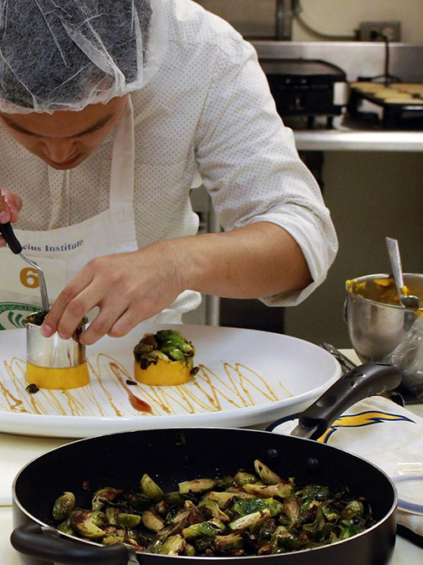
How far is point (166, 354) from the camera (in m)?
1.353
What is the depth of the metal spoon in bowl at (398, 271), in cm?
143.0
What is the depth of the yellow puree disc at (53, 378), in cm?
133.0
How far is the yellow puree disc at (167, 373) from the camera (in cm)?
135.1
